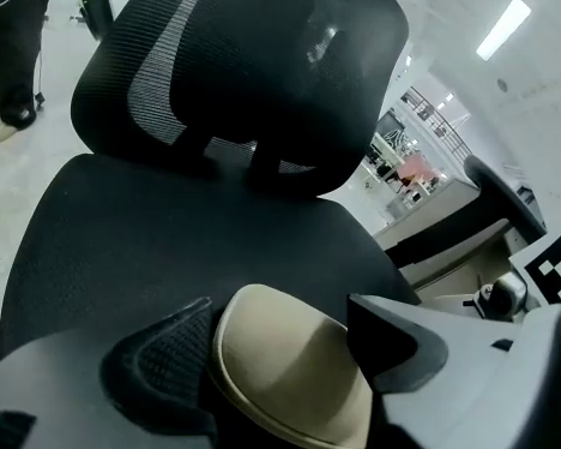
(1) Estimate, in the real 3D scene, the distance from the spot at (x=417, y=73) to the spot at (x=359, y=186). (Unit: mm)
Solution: 2347 millimetres.
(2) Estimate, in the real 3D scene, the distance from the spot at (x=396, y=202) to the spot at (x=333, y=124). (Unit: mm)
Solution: 3497 millimetres.
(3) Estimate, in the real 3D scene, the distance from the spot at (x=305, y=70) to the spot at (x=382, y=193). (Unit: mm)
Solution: 3590 millimetres.
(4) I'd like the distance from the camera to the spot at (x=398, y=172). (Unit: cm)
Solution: 294.7 centimetres.
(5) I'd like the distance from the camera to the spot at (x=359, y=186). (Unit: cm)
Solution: 279.2 centimetres.
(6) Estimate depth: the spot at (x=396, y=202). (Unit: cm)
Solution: 309.7 centimetres.
